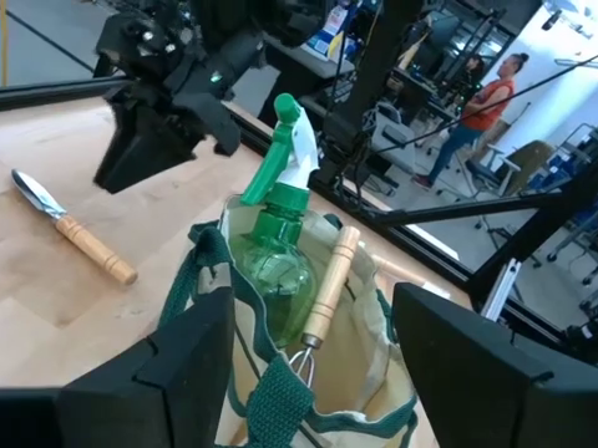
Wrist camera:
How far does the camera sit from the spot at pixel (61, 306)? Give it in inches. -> 11.9 in
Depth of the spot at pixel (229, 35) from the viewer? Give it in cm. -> 36.1 cm
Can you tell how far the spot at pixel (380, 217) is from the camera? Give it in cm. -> 78.0 cm
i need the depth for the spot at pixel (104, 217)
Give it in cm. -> 40.7 cm
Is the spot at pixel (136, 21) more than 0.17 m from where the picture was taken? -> Yes
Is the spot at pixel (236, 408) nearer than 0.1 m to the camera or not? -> No
